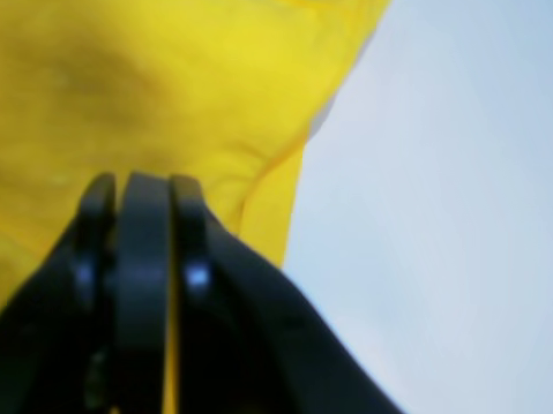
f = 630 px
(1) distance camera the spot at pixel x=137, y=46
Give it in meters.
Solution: 0.207 m, roughly.
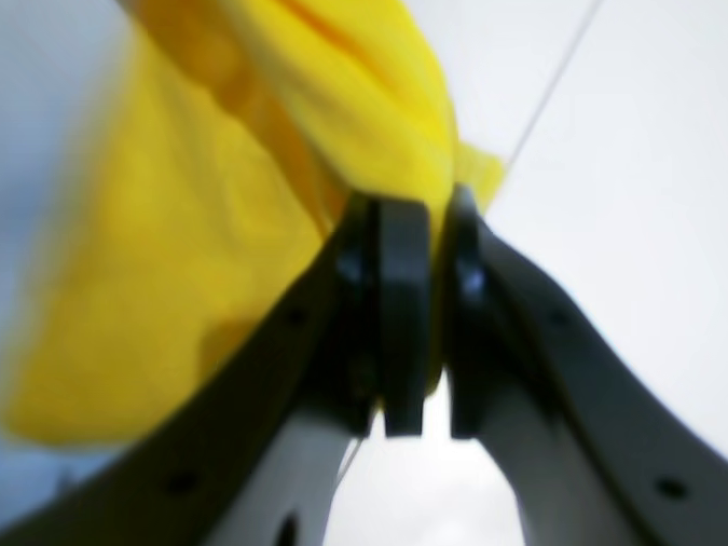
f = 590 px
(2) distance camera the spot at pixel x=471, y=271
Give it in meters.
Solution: 0.091 m, roughly.
